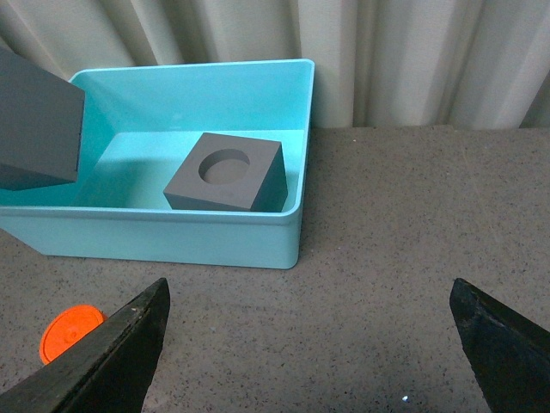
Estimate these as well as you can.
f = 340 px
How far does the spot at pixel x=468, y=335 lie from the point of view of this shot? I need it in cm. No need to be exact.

~9 centimetres.

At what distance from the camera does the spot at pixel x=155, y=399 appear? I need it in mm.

~280 millimetres.

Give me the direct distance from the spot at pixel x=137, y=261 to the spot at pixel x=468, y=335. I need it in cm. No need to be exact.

~34 centimetres.

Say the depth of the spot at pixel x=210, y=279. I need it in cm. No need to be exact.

~35 centimetres.

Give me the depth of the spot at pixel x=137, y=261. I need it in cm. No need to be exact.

~37 centimetres.

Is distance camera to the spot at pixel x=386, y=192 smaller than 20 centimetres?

No.

